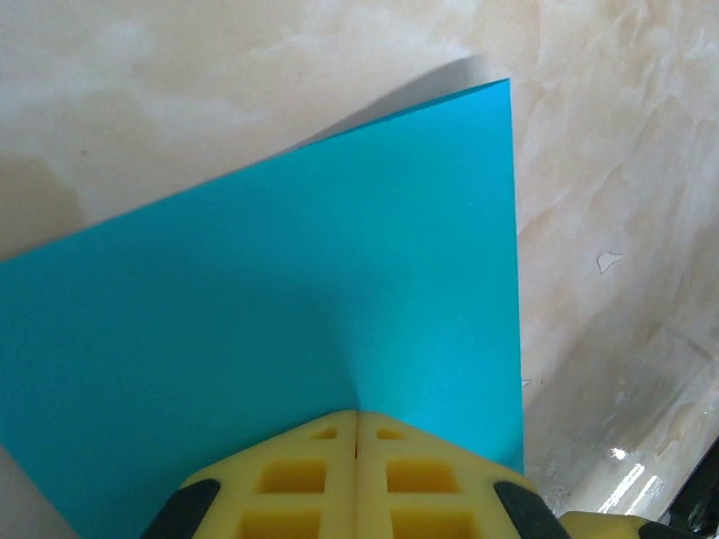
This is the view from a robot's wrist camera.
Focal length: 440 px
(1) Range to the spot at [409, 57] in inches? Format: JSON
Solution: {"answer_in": 3.1}
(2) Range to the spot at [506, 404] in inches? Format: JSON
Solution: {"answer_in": 4.9}
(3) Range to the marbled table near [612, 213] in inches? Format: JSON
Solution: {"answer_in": 5.4}
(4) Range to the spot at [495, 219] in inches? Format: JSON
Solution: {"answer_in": 3.9}
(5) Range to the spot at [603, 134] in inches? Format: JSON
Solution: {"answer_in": 4.8}
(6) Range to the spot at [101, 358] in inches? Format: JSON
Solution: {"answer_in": 2.4}
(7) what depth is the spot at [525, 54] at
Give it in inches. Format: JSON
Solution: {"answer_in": 3.8}
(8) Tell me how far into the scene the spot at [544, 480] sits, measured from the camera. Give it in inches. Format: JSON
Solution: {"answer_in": 6.3}
